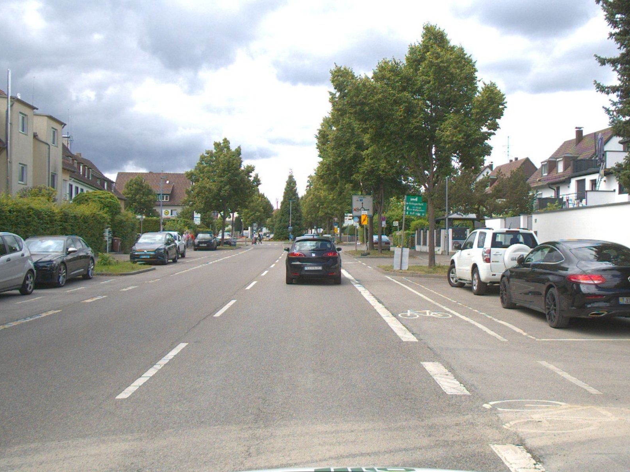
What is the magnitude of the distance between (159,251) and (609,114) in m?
21.3

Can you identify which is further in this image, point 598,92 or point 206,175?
point 206,175

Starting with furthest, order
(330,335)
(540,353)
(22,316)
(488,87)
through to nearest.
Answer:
(488,87), (22,316), (330,335), (540,353)

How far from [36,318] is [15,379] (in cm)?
535

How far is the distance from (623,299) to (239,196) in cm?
6217

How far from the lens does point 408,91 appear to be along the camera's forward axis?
24967mm

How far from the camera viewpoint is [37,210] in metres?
28.3

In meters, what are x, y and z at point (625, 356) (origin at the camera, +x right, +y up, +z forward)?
(3.91, -1.45, 7.93)

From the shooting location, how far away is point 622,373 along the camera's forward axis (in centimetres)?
695

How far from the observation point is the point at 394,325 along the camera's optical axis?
10.7m

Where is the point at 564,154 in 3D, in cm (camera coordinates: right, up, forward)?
(2606, 813, 6586)

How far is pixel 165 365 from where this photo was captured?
294 inches

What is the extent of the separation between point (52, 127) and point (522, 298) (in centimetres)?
3645

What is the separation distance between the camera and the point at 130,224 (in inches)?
1763

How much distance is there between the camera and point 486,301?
14626 millimetres

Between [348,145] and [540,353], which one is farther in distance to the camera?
[348,145]

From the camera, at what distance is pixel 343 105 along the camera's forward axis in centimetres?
2429

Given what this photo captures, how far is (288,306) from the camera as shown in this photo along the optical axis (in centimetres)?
1359

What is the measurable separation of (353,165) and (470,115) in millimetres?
19441

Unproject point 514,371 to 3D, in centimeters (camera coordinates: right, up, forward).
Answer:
(224, -146, 711)

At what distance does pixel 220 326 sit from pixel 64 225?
77.8ft

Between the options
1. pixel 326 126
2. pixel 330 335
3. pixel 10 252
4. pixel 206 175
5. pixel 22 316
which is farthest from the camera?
pixel 206 175

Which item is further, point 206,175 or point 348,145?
point 206,175
